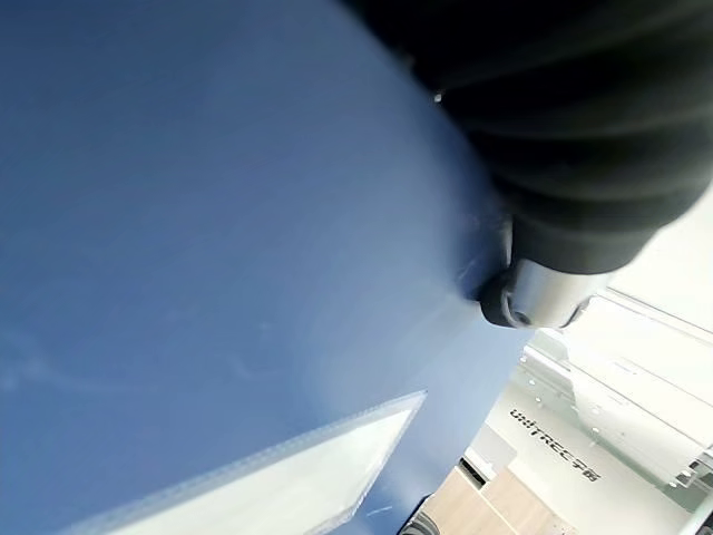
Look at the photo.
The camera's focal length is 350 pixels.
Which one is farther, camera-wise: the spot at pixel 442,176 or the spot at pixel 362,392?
The spot at pixel 362,392
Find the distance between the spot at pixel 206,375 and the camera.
Approximately 6.4cm
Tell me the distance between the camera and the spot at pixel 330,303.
Approximately 7.2cm
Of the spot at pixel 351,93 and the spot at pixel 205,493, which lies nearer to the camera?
The spot at pixel 351,93
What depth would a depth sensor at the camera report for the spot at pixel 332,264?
Approximately 6.7cm
